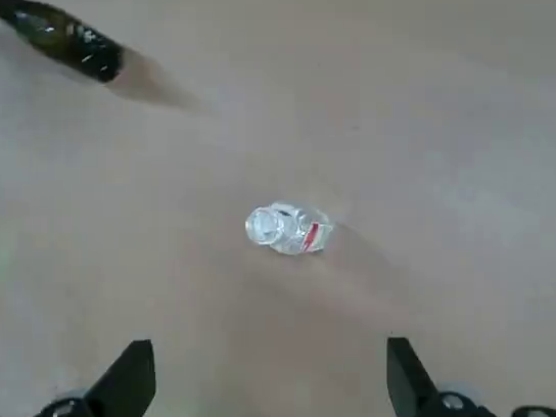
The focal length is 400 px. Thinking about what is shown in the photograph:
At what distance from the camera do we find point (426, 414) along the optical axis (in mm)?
94

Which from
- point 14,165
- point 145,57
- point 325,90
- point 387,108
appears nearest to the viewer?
point 387,108

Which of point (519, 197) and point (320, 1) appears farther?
point (320, 1)

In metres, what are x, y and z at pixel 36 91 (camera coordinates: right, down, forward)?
(-0.524, -0.254, 0.872)

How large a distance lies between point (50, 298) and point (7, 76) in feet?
1.69

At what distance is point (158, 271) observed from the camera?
2.346 feet

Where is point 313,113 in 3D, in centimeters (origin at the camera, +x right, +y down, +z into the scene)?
(5.7, -15.1, 63.0)

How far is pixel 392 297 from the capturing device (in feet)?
1.84

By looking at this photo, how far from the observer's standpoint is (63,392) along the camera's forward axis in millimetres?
773

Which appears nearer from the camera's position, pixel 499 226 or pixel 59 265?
pixel 499 226

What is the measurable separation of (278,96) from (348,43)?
139 mm

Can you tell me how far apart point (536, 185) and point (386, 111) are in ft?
0.74

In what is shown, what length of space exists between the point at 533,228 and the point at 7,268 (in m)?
0.98

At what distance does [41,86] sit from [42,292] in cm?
43.9

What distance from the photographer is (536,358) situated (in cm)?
48.8

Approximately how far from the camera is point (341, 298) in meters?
0.59

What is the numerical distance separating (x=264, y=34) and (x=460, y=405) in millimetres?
680

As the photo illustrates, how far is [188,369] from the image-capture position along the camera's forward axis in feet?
2.22

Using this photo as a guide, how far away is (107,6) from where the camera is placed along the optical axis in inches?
32.08

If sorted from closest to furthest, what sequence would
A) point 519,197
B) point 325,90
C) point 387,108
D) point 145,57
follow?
point 519,197 → point 387,108 → point 325,90 → point 145,57

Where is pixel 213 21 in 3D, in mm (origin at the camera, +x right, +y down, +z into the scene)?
(-117, -339, 715)

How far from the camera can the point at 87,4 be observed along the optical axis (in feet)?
2.75

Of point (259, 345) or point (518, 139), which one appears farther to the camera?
point (259, 345)
